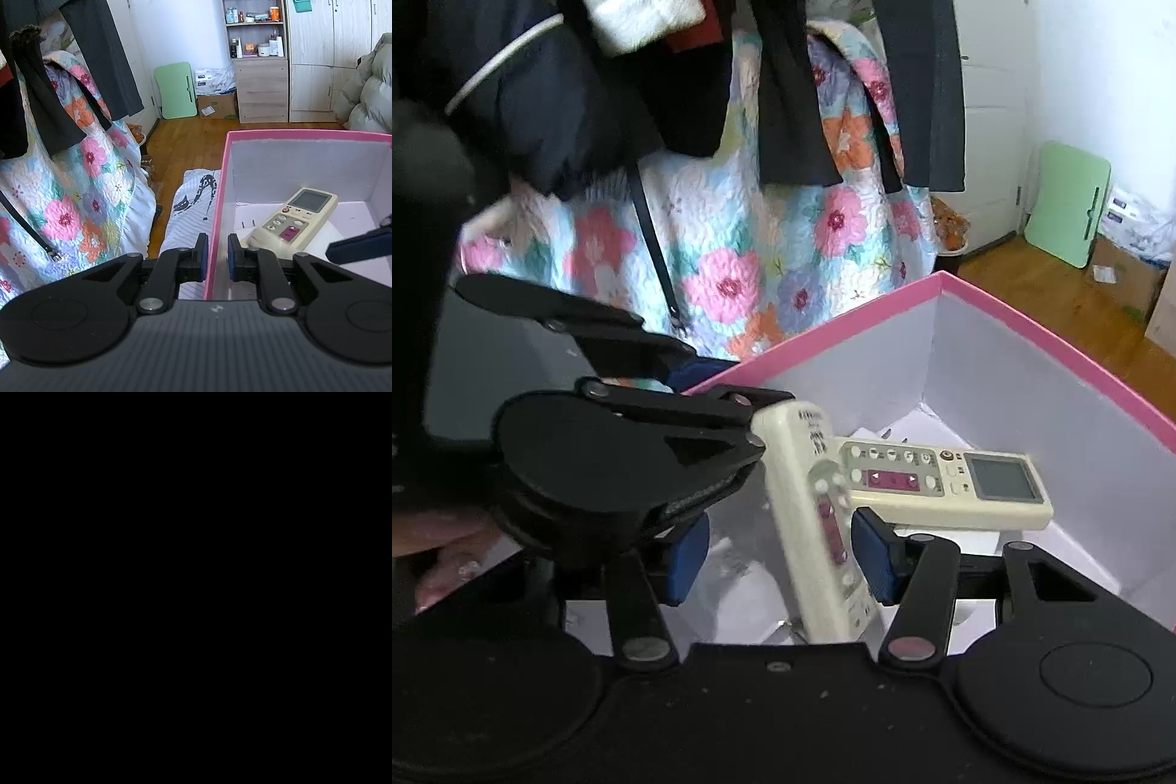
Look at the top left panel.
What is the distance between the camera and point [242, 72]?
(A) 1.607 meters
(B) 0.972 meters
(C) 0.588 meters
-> (A) 1.607 meters
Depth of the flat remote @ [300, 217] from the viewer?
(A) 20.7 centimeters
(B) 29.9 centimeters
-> (A) 20.7 centimeters
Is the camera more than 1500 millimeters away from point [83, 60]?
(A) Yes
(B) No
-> (B) No
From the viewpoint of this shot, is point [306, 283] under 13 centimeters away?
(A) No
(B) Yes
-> (B) Yes
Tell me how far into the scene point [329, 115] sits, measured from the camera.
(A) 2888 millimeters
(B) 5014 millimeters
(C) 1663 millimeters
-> (C) 1663 millimeters
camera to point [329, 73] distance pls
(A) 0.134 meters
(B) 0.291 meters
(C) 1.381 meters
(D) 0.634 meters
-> (C) 1.381 meters
